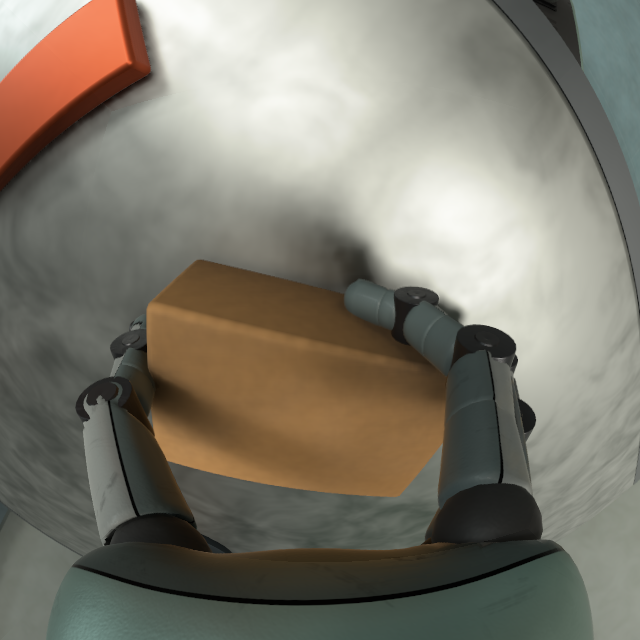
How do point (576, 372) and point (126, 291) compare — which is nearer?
point (126, 291)

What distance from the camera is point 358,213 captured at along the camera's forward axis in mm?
120

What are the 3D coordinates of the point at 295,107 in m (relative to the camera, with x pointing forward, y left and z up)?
(0.099, 0.009, 0.082)

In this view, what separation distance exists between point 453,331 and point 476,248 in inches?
2.69

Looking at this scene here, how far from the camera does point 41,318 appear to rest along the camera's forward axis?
0.450 feet

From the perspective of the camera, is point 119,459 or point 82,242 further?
point 82,242

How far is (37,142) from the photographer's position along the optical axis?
0.267ft

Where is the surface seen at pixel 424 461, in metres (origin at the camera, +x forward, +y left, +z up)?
(0.120, -0.046, -0.062)

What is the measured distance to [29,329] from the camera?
140 millimetres

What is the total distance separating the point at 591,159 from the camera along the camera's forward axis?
10.2 cm

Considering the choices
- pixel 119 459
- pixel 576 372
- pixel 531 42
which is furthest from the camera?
pixel 576 372

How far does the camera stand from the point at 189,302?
0.090 m

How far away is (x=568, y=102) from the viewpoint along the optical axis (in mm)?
90

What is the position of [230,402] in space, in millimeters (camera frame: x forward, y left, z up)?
(100, 31, -28)

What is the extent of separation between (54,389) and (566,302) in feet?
1.144

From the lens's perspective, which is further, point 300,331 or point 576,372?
point 576,372

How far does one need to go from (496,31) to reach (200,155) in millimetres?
144

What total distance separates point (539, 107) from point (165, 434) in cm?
22.0

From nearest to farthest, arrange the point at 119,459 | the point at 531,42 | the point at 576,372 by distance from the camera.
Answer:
the point at 119,459
the point at 531,42
the point at 576,372

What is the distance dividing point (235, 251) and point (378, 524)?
0.908ft

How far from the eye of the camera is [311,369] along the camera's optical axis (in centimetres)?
9.4

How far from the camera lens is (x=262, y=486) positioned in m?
0.210

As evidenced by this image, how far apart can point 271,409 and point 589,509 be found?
708 millimetres
